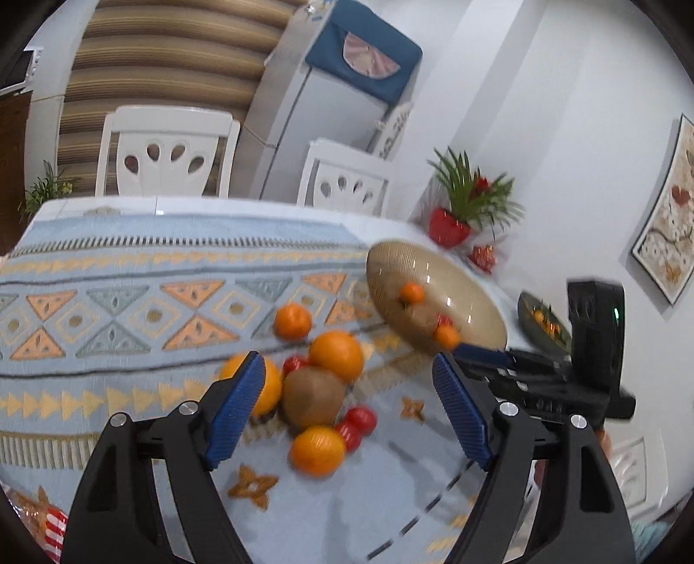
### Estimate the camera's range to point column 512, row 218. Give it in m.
0.818 m

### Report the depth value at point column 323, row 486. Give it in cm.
18.2 cm

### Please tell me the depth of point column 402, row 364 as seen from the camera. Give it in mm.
346 mm

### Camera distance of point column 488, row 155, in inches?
33.4 in

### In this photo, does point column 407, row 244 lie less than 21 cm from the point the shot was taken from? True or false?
False

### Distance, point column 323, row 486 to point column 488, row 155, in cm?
110.6 cm

